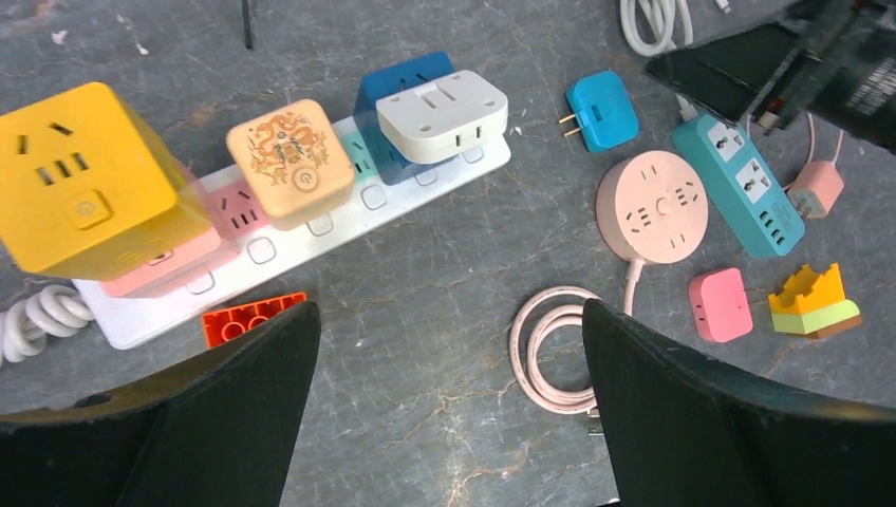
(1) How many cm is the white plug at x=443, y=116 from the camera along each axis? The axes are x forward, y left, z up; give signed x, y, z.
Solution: [24.2, 0.6, 7.3]
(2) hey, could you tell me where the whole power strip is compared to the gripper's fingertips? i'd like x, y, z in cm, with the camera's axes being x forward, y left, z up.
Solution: [12.7, 19.5, -2.1]
